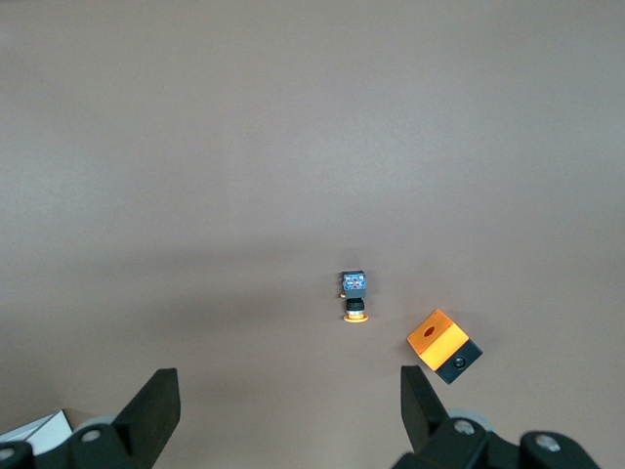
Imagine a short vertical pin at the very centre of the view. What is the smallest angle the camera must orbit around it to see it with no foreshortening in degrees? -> 84°
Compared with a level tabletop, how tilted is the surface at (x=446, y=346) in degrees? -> 3°
